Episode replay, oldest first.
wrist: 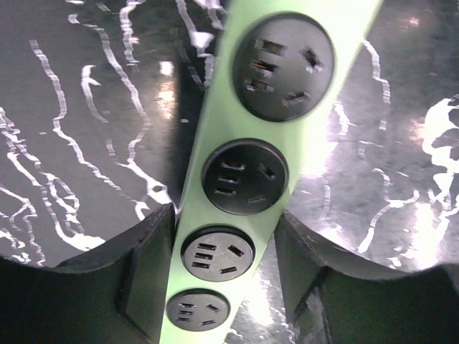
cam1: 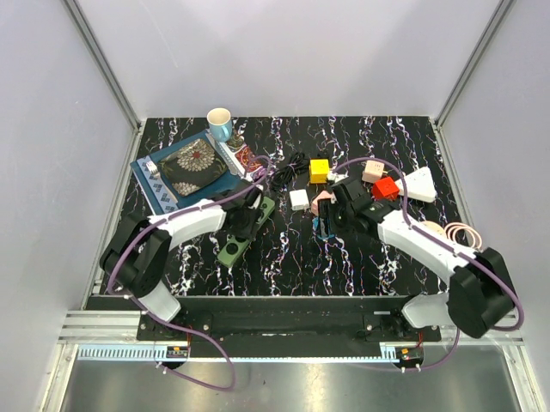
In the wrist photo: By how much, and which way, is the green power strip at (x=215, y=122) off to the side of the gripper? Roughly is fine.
left: 4 mm
